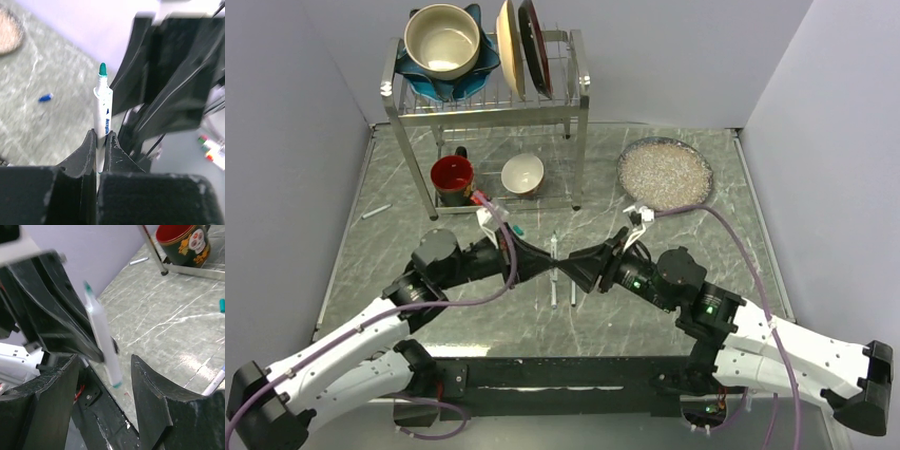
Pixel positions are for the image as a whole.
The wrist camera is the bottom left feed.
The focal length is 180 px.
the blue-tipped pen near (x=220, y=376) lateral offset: 8.1 inches right
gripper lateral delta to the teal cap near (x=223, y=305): 9.9 inches right
